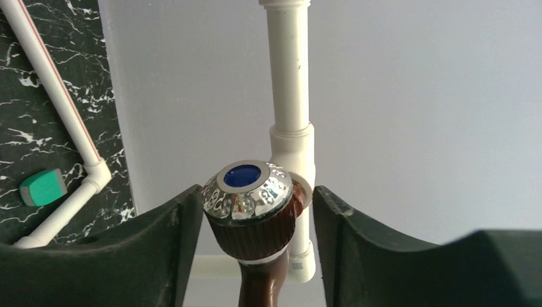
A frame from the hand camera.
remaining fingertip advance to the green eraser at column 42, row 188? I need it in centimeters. Around 14 centimeters.
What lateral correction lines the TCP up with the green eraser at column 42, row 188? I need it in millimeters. Left by 314 millimeters.
